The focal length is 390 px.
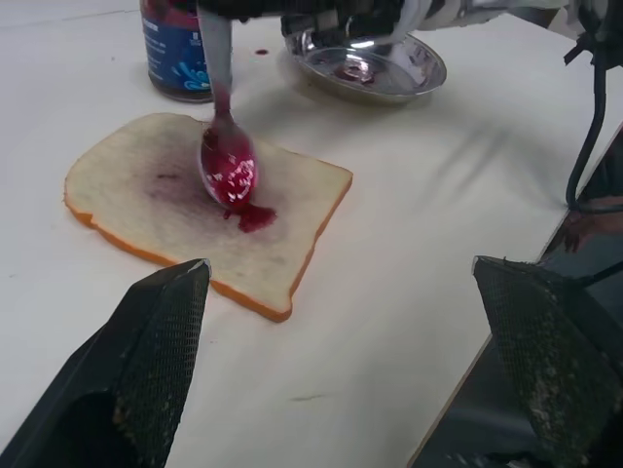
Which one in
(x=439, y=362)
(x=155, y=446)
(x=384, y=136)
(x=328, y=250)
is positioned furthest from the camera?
(x=384, y=136)

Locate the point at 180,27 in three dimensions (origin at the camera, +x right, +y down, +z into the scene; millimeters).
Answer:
(-79, -130, 232)

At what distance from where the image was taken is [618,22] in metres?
0.217

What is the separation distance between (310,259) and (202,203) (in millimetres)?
62

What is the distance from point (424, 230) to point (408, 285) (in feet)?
0.149

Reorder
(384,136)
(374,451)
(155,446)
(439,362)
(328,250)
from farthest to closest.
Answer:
1. (384,136)
2. (328,250)
3. (439,362)
4. (374,451)
5. (155,446)

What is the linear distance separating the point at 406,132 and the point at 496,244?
116 millimetres

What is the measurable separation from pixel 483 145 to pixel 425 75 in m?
0.083

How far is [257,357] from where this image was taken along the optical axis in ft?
0.526

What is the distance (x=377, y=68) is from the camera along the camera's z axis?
0.356m

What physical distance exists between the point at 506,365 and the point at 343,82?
25.7cm

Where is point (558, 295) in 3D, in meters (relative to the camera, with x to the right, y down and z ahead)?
(0.045, 0.010, 0.070)

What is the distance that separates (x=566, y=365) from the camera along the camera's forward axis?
0.065 metres

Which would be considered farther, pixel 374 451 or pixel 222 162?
pixel 222 162

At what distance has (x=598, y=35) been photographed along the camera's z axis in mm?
225

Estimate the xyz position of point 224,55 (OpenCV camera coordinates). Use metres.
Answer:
(-0.037, -0.079, 0.164)

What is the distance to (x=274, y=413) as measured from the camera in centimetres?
14.7

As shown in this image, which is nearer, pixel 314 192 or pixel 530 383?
pixel 530 383

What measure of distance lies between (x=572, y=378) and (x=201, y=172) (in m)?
0.165

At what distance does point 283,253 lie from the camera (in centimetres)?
18.7

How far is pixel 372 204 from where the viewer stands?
0.778 ft

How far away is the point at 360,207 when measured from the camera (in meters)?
0.233

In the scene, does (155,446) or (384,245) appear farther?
(384,245)
